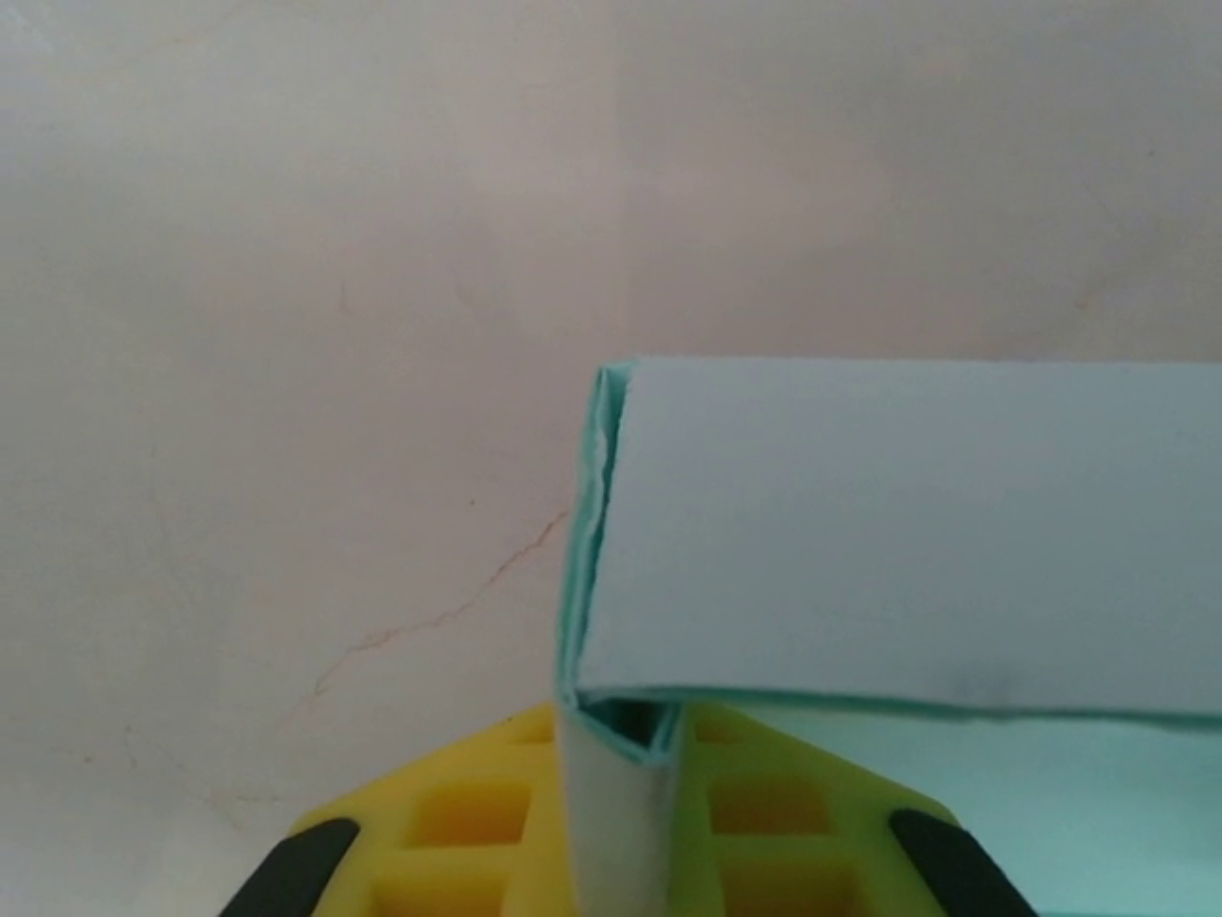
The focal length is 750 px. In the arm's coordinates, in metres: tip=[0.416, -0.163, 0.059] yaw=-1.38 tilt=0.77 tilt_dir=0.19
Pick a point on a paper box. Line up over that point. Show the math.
Paper box: pixel (951, 564)
Where the gripper would land: (626, 728)
Offset right in the image ≈ 0.025 m
Offset up in the image ≈ 0.013 m
Image right, in the arm's axes = (cos(yaw), sin(yaw)) = (cos(-1.38), sin(-1.38)) = (0.190, -0.982)
Image up, in the arm's axes = (-sin(yaw), cos(yaw)) = (0.982, 0.190)
Move = offset right × image right + offset up × image up = 0.025 × (0.190, -0.982) + 0.013 × (0.982, 0.190) = (0.018, -0.022) m
New position = tip + move = (0.416, -0.163) + (0.018, -0.022) = (0.434, -0.185) m
Distance to move = √(0.018² + (-0.022)²) = 0.028 m
Already lined up (within 0.02 m)? 0.028 ≥ 0.02, so no
